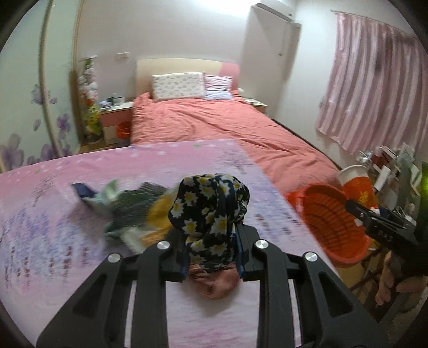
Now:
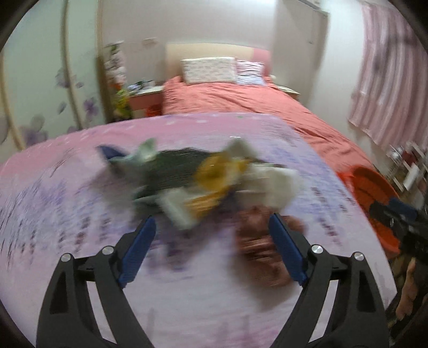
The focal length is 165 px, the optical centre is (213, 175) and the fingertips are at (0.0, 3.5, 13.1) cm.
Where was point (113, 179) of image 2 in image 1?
[86, 213]
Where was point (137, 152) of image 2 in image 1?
[104, 193]
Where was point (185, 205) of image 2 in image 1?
[141, 239]
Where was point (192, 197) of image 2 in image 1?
[145, 233]
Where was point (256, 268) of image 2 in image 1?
[196, 285]
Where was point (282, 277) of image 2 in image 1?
[217, 292]
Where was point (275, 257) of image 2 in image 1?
[208, 277]
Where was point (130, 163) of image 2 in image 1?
[99, 203]
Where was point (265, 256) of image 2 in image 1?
[201, 277]
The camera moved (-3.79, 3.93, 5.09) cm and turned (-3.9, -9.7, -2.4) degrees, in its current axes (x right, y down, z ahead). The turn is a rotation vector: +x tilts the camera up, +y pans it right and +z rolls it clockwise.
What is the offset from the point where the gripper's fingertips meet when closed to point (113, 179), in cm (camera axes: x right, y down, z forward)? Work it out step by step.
Match in image 1: (86, 213)
Lens distortion: too large to triangulate
Depth ≈ 23.7 cm
Right of the camera ≈ -16.6 cm
Down from the camera ≈ 0.7 cm
Offset = (right, down, depth) − fingertips = (-16.6, 0.7, 23.7) − (0.0, 3.5, 13.1) = (-16.6, -2.8, 10.6) cm
Between the fingers? no
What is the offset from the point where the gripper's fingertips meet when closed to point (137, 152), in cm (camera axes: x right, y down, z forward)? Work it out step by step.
Match in image 1: (104, 193)
Lens distortion: too large to triangulate
Depth ≈ 22.0 cm
Right of the camera ≈ -10.9 cm
Down from the camera ≈ -3.3 cm
Offset = (right, down, depth) − fingertips = (-10.9, -3.3, 22.0) − (0.0, 3.5, 13.1) = (-10.9, -6.8, 8.9) cm
Between the fingers? no
